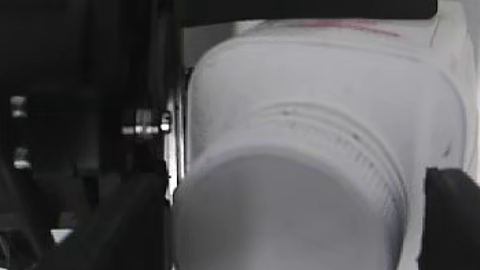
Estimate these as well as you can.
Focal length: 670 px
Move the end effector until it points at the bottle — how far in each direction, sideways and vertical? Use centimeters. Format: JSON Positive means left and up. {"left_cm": -0.5, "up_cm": 1.7}
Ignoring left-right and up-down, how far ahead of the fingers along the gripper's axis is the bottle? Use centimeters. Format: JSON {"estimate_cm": 0.6}
